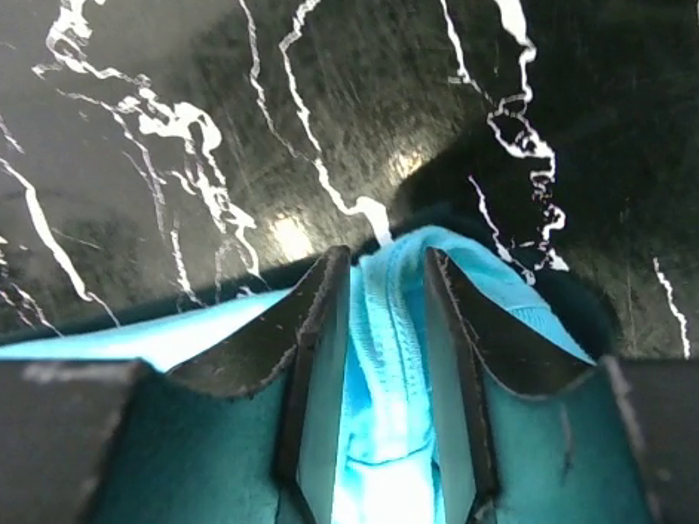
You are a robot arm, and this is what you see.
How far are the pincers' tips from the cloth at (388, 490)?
7.2 cm

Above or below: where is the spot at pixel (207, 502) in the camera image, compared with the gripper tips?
below

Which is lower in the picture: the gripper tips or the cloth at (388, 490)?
the cloth at (388, 490)

